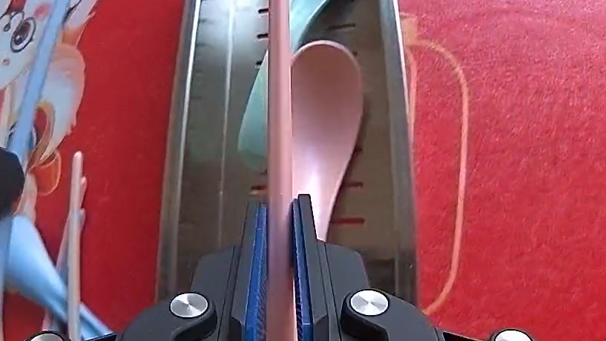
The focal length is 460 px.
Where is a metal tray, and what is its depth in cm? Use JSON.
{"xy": [225, 24], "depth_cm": 23.5}
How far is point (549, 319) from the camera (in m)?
0.150
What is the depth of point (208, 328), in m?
0.075
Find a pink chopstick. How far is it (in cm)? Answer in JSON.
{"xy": [282, 326], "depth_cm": 10.0}
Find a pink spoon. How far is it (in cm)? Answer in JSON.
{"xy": [328, 78], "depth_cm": 19.9}
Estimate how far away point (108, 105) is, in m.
0.257
